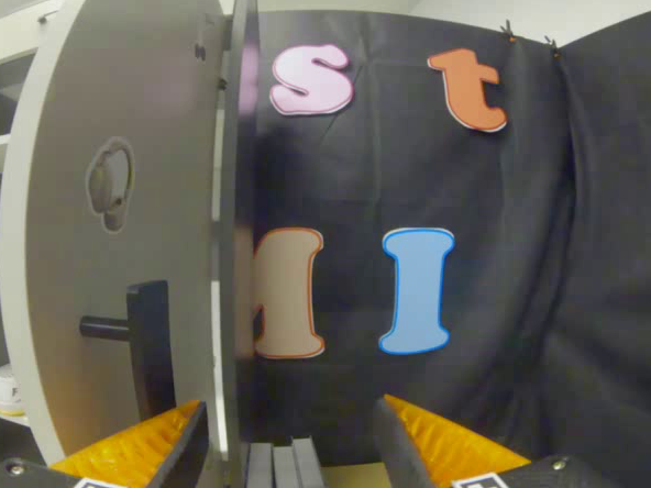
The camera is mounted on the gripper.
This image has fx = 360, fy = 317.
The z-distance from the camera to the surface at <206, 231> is 33.1 centimeters.
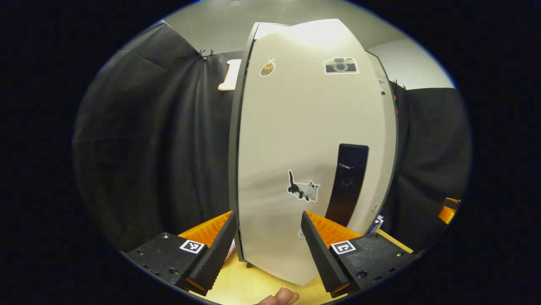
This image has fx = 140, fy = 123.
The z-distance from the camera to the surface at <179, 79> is 52.7 centimeters.
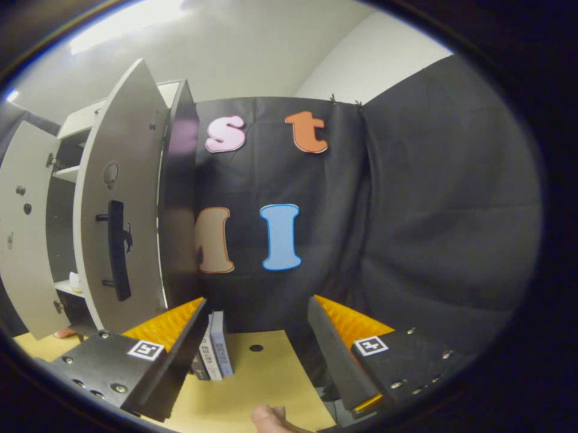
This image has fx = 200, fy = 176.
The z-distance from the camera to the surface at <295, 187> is 82.0 centimeters.
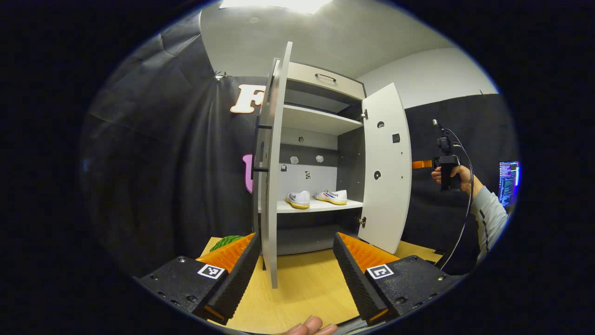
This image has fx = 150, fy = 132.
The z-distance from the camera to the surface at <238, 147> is 92.9 centimeters.
